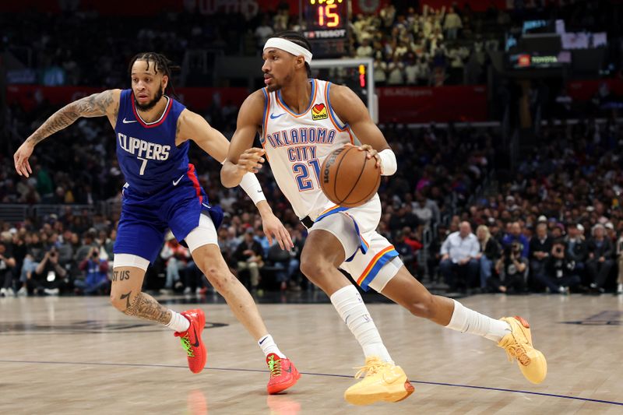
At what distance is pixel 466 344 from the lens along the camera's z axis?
7.51 metres

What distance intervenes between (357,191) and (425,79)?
21734 millimetres

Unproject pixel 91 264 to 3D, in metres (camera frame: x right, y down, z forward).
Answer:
(-4.20, 1.08, 16.69)

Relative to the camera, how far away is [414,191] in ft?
69.2

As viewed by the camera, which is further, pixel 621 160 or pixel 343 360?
pixel 621 160

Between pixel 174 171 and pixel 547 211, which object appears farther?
pixel 547 211

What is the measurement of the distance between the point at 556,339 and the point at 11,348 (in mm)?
4834

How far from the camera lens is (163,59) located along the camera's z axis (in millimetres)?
5906

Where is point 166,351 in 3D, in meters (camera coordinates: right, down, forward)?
(-1.21, 1.20, 7.30)

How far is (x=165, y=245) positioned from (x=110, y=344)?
9113 mm

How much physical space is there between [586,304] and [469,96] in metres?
14.1

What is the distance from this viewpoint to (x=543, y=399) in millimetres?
4785

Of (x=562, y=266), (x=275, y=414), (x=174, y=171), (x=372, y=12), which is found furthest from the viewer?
(x=372, y=12)

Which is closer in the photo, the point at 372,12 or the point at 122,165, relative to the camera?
the point at 122,165

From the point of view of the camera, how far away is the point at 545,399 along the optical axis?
4785mm

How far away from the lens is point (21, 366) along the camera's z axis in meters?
6.44

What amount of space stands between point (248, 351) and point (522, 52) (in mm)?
20374

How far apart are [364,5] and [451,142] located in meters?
8.39

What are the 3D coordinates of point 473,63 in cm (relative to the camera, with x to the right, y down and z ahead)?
(487, -432, 2625)

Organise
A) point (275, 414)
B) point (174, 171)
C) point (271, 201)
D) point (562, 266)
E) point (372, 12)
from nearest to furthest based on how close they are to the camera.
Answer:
1. point (275, 414)
2. point (174, 171)
3. point (562, 266)
4. point (271, 201)
5. point (372, 12)

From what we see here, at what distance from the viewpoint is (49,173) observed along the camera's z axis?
2266cm

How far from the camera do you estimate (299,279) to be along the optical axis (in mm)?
16625

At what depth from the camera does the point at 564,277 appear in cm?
1488
